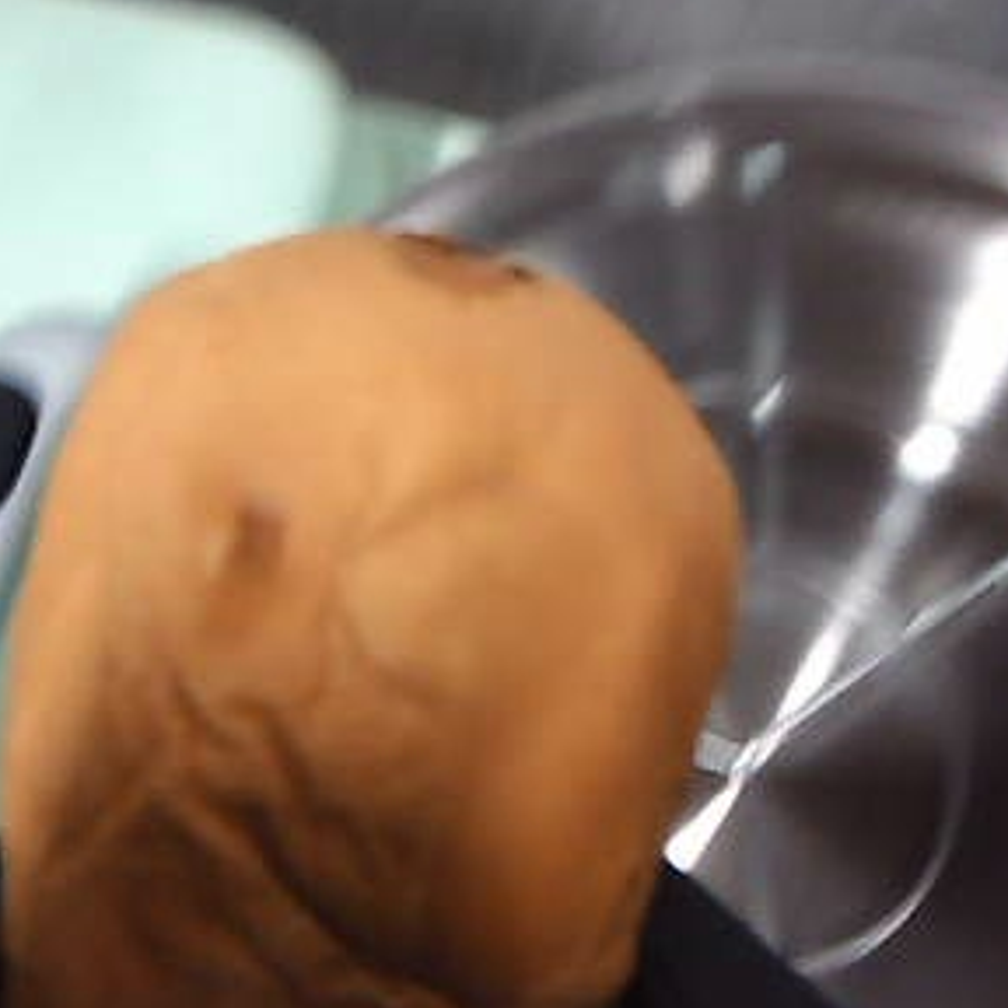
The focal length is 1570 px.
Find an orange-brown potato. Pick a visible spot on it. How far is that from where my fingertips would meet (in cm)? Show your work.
Where the fingertips would meet: at (302, 860), depth ~ 12.3 cm
Orange-brown potato: at (376, 610), depth ~ 8.9 cm
Forward = object depth - fingertip depth = 8.9 - 12.3 = -3.4 cm
Right of the fingertips ~ 0.4 cm
Down from the fingertips ~ -2.2 cm
Straight-line distance = sqrt(forward**2 + right**2 + down**2) = sqrt((-3.4)**2 + 0.4**2 + (-2.2)**2) = 4.1 cm
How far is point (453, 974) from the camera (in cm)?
9.0
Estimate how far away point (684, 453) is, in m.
0.097
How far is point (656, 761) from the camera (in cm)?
9.3
